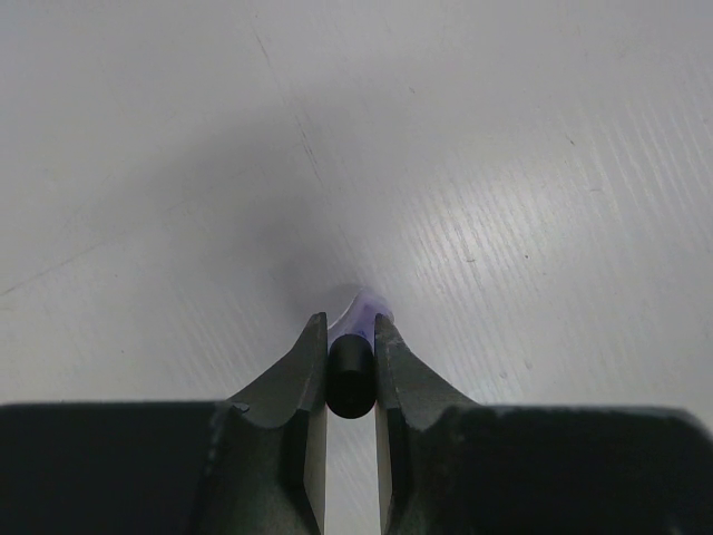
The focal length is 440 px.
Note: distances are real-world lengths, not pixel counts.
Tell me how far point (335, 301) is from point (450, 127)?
9.1cm

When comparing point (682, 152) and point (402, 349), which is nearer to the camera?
point (402, 349)

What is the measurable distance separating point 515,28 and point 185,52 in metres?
0.140

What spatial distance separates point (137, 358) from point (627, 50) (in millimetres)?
255

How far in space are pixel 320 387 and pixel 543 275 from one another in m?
0.137

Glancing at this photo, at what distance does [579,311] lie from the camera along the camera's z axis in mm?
195

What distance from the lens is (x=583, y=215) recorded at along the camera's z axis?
0.622ft

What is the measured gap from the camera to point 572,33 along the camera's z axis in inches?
7.12

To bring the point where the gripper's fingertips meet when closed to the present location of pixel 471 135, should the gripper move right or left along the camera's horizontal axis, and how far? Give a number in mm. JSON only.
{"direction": "right", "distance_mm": 50}

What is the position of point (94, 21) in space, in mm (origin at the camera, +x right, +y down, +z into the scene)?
(-113, -108, 185)

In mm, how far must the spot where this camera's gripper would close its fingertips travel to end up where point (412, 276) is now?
55

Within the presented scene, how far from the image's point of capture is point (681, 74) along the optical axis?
0.596ft

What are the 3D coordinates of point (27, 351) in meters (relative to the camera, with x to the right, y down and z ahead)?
(-0.157, 0.036, 0.204)

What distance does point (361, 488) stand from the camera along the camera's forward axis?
8.18 inches

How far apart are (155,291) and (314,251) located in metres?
0.076

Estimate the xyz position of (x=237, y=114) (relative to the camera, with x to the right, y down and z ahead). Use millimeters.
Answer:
(-52, -69, 189)

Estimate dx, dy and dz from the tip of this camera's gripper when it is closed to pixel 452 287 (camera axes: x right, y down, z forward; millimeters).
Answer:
(44, -12, 46)

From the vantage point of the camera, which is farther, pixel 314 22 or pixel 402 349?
pixel 314 22

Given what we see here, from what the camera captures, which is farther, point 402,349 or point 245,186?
point 245,186

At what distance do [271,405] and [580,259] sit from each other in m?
0.165

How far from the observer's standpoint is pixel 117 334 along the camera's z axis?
0.202 meters

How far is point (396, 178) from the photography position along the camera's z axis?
0.624 feet

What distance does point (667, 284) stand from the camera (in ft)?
0.630

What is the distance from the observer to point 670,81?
7.17 inches

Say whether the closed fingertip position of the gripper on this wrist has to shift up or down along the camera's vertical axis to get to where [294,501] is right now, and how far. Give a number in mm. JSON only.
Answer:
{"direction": "down", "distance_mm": 17}
